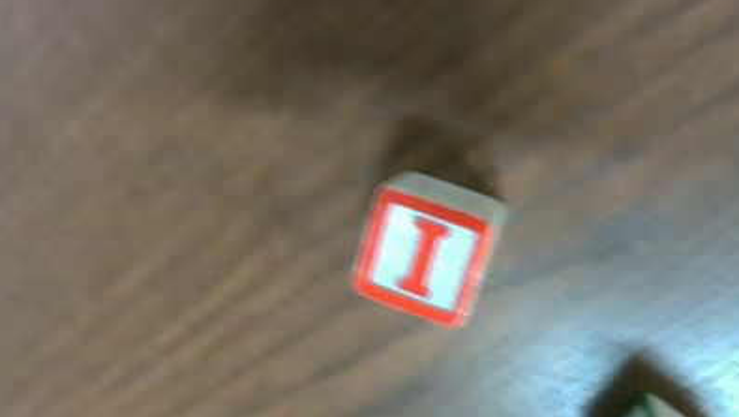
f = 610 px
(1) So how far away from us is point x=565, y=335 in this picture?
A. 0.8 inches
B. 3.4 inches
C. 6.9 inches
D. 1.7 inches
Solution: C
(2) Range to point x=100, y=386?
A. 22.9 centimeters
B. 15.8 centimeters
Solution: A
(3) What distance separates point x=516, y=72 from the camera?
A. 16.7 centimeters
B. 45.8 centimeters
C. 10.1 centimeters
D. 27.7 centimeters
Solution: A
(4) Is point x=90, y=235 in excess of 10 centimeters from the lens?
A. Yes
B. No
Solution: A
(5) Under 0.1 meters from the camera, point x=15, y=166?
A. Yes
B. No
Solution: B
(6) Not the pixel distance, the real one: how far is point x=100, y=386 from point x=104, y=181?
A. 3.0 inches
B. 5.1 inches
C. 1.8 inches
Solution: A
